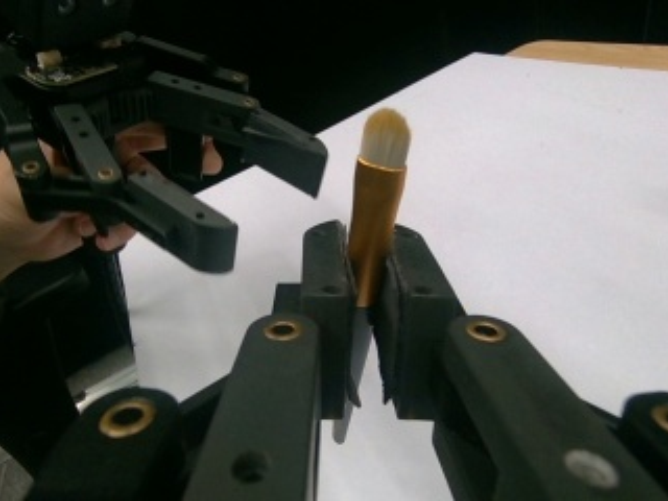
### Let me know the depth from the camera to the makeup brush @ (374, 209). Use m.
0.087 meters

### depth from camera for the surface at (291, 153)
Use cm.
18.7 centimeters

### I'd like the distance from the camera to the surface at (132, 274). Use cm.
41.2 centimeters

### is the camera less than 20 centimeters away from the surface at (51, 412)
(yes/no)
no

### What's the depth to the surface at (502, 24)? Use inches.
53.0 inches

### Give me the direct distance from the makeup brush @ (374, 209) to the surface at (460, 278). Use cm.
20.6 centimeters

